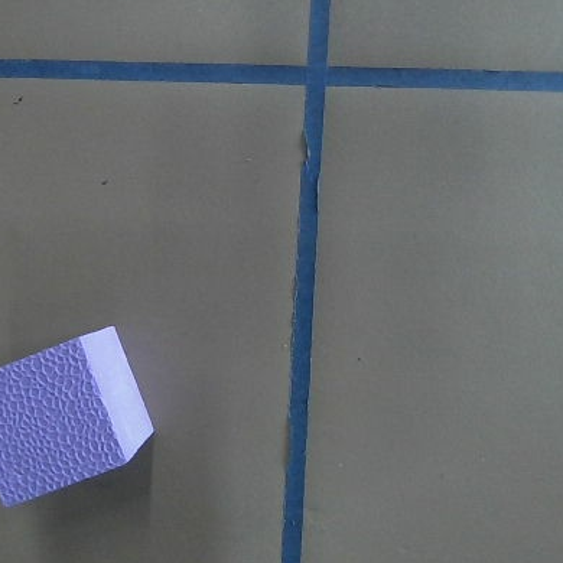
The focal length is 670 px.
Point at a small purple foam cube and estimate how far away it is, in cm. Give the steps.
Position in the image: (59, 415)
Endpoints: (36, 354), (82, 477)
Span in the image = sqrt((82 - 36)**2 + (477 - 354)**2) = 131 px
True span ~ 5.9 cm
Distance = focal length * true span / span in the image = 670 * 5.9 / 131 = 30.2 cm
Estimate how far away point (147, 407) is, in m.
0.360
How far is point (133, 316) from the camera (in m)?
0.360
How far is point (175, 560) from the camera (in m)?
0.358
